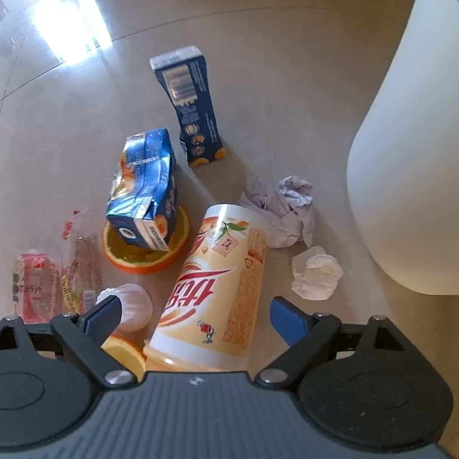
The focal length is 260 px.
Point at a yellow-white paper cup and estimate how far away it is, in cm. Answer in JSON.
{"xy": [216, 283], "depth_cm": 18.9}
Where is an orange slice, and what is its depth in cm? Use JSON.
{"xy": [145, 253], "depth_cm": 24.3}
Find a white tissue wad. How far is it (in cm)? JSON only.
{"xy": [316, 271], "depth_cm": 23.1}
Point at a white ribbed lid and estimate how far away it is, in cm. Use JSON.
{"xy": [136, 305], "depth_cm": 25.1}
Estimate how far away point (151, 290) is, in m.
0.27
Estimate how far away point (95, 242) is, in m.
0.28
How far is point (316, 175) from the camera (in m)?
0.27
